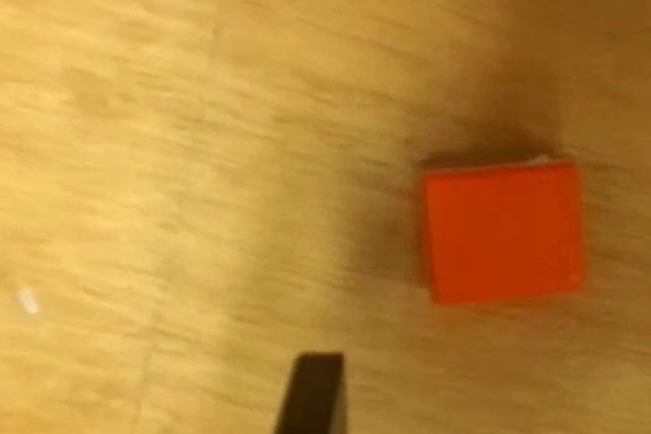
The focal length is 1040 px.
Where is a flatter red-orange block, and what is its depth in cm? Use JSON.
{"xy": [504, 211], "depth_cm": 21.5}
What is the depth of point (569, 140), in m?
0.231
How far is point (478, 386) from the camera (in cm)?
24.2
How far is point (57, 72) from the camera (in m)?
0.219
